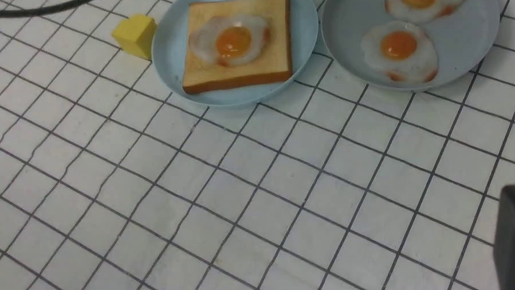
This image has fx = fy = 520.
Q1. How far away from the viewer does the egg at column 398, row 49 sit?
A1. approximately 21.4 inches

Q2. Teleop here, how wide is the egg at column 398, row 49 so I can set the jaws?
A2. approximately 3.0 inches

